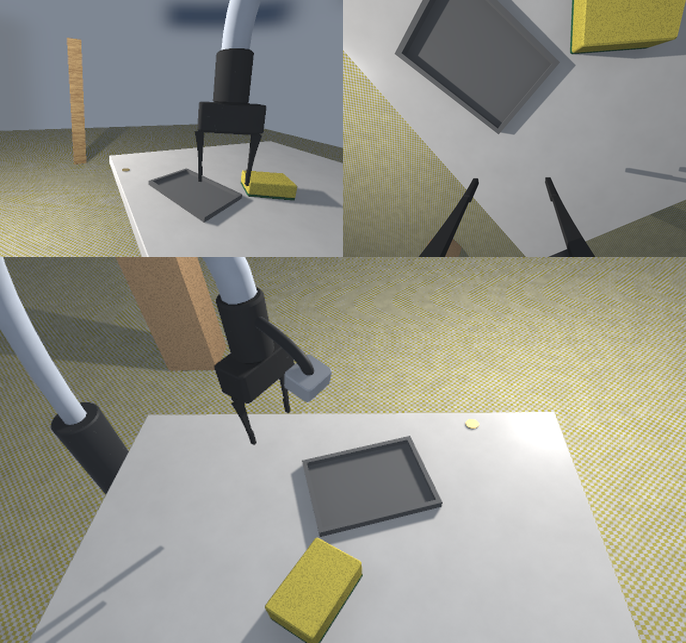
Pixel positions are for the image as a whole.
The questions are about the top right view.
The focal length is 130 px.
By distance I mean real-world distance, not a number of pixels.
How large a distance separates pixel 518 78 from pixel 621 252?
2087mm

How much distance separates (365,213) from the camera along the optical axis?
126.3 cm

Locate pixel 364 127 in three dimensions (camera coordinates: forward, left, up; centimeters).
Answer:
(102.7, 114.3, 0.5)

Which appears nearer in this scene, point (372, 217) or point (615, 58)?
point (615, 58)

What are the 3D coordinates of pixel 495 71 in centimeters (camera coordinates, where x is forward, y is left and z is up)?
(20.7, 2.9, 8.8)

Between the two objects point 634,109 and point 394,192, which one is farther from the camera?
point 394,192

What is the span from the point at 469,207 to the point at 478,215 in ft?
0.406

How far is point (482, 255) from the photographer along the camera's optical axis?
1.402 metres

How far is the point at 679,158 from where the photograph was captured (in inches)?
9.77

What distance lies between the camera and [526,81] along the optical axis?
0.691 ft

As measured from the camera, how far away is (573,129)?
0.235 m

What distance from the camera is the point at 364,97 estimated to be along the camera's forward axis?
3.160 ft

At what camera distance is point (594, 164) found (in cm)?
25.4

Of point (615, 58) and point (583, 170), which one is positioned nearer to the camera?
point (615, 58)

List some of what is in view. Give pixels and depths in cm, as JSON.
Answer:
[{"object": "sponge", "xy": [623, 24], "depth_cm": 15.7}, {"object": "tray", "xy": [477, 56], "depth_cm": 20.1}]

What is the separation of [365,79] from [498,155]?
4.174ft

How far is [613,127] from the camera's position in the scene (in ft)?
0.765

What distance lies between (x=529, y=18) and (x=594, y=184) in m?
0.308
